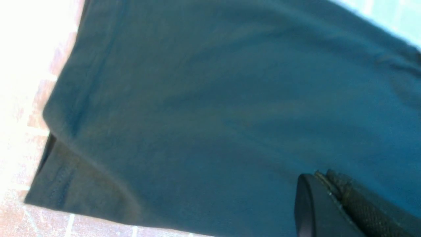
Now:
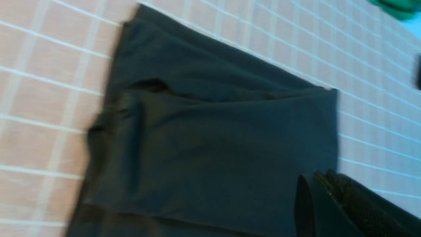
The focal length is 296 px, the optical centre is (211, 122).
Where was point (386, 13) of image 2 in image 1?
out of view
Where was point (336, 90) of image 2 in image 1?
out of view
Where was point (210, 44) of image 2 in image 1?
[322, 13]
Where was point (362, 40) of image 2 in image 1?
out of view
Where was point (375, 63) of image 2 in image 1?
out of view
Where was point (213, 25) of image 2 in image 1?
out of view
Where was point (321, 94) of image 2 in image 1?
out of view
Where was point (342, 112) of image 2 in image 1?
out of view
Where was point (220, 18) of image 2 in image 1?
out of view
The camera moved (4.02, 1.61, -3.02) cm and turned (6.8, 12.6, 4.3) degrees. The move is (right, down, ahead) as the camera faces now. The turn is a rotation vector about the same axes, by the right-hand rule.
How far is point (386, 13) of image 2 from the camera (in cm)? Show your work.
In image 1: out of view, so can't triangulate
Depth: about 67.3 cm
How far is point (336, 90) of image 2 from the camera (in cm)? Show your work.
In image 1: out of view, so can't triangulate
Depth: about 50.6 cm
